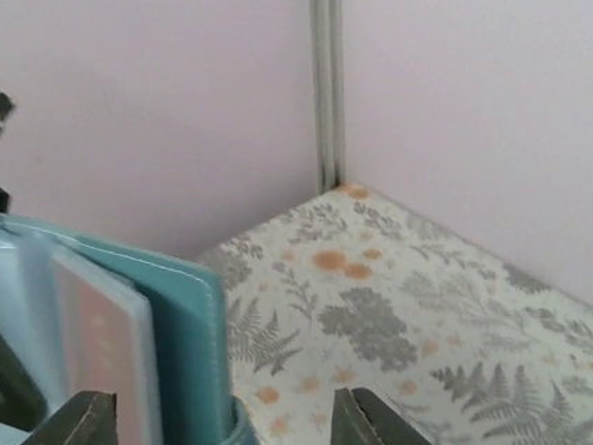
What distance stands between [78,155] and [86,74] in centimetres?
9.4

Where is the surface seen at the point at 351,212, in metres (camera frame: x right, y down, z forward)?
(0.073, -0.014, 0.847)

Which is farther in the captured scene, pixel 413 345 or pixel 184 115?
pixel 184 115

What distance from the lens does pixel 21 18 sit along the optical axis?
0.56 meters

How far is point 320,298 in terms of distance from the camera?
70.7 cm

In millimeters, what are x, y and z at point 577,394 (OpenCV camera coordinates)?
(256, 158, 587)

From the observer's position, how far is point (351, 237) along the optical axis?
0.80m

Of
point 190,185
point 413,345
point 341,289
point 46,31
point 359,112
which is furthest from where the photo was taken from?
point 359,112

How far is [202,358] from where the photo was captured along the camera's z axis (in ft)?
0.54

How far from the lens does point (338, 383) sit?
1.983 ft

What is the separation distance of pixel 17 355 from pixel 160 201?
557mm

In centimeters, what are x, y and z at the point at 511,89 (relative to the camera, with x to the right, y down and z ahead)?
(21.9, -13.7, 64.2)

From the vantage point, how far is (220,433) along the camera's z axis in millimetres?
169

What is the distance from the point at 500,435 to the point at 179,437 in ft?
1.48

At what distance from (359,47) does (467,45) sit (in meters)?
0.17

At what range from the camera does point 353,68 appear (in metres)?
0.82

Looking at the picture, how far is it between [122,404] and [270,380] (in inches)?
17.90

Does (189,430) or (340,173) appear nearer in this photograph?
(189,430)

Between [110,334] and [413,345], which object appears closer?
[110,334]

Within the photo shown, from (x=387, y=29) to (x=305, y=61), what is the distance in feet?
0.41

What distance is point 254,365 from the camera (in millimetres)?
627

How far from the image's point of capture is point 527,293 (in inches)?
27.57

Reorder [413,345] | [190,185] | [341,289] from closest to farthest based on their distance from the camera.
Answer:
[413,345] < [341,289] < [190,185]
